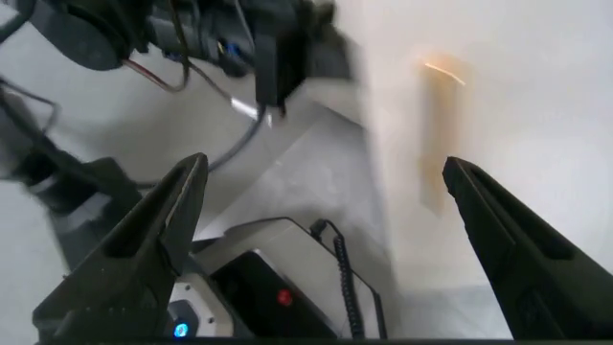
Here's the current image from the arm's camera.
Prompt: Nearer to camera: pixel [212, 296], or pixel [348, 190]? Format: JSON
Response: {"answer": "pixel [212, 296]"}

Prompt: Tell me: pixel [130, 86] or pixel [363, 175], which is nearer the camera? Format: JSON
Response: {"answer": "pixel [130, 86]"}

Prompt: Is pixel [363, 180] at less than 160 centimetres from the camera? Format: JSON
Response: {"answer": true}

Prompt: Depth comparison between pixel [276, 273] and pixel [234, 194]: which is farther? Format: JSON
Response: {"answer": "pixel [234, 194]"}

